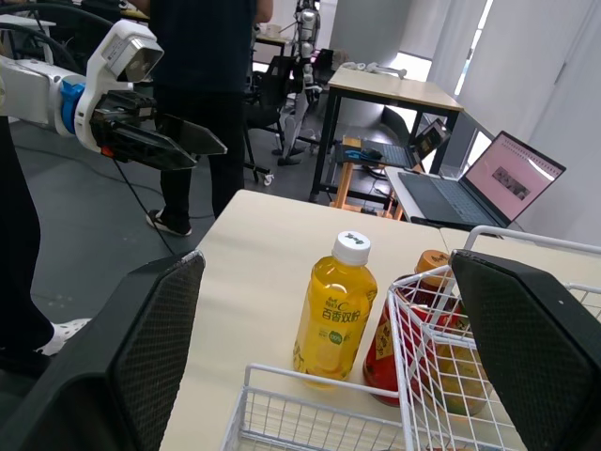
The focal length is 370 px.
> Not the pixel distance, the real one: how far is the point at (233, 212) from the point at (511, 383)?
[a] 23.0 inches [b] 36.3 inches [c] 57.1 inches
a
> The point at (285, 420) — depth?
[a] 12.6 inches [b] 20.7 inches
a
> Which is farther out, the point at (522, 135) or the point at (200, 137)?
[a] the point at (522, 135) [b] the point at (200, 137)
a
